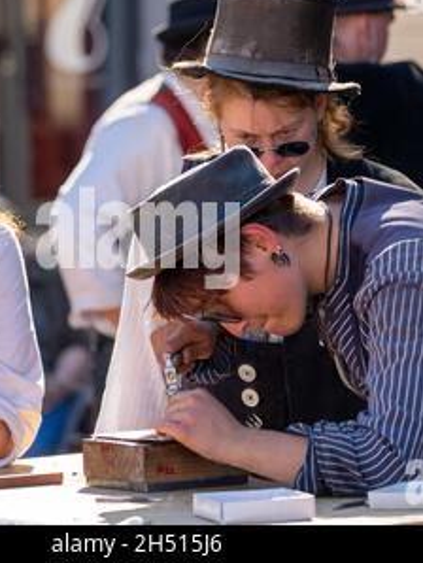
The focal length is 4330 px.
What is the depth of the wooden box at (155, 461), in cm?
768.7
